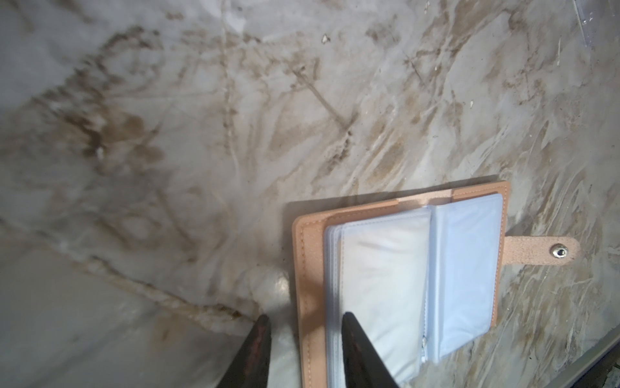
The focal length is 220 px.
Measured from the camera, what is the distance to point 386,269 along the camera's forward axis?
10.7cm

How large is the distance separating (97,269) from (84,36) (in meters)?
0.07

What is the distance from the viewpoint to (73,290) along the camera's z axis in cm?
6.8

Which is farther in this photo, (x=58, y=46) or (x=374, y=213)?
(x=374, y=213)

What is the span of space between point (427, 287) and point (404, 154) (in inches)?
2.83

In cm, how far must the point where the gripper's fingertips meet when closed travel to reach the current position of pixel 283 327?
1.1

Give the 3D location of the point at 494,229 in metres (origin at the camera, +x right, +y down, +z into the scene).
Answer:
(0.123, 0.017, 0.142)

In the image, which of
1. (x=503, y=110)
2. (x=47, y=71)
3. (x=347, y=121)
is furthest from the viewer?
(x=503, y=110)

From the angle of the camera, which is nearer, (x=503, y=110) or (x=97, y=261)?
(x=97, y=261)

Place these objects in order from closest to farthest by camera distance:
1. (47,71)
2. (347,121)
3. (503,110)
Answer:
(47,71) < (347,121) < (503,110)

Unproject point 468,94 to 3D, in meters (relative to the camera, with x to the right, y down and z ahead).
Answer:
(0.097, -0.060, 0.130)

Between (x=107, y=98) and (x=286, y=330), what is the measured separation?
0.343 feet

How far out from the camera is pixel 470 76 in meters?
0.13

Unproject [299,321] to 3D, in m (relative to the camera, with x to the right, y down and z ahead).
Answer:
(-0.003, 0.050, 0.098)

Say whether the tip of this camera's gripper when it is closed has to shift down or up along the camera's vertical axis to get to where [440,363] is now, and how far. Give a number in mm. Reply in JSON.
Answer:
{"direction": "down", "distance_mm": 56}

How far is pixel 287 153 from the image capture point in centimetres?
9.0

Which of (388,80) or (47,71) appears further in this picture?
(388,80)

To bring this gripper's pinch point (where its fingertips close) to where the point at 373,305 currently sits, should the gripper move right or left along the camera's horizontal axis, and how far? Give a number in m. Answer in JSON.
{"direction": "right", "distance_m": 0.033}

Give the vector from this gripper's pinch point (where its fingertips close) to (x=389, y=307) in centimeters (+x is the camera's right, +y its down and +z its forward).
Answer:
(4.3, 0.0, 1.6)

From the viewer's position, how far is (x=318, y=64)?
0.09 metres

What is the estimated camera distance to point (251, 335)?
0.08 meters

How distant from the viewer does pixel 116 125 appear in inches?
2.66

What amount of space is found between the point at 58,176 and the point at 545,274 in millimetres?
334

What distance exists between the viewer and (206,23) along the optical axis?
74 mm

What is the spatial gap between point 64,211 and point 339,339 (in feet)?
0.37

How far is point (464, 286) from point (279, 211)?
12.6 centimetres

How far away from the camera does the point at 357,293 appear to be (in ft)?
0.34
